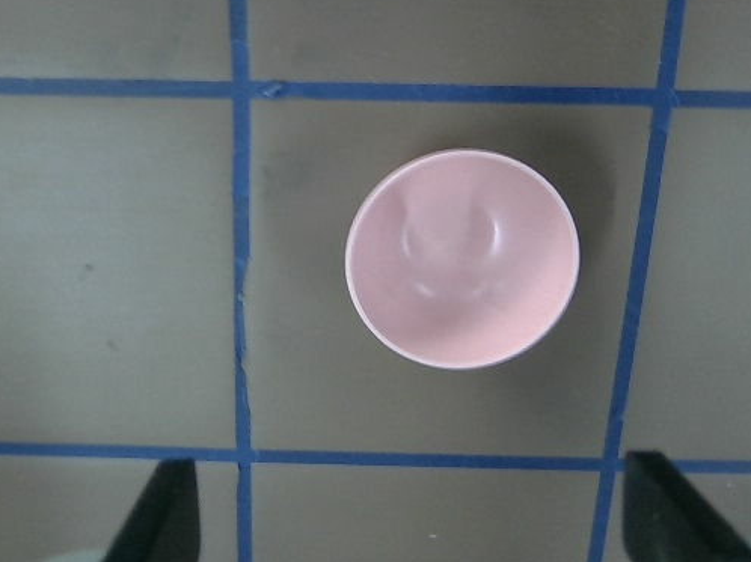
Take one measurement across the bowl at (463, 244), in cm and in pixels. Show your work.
True size: about 12.0 cm
Edges: (346, 259), (578, 259)
Size in pixels = 578 - 346 = 232 px
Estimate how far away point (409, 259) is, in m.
0.410
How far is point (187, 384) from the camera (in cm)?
44.5
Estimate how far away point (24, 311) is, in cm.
43.2
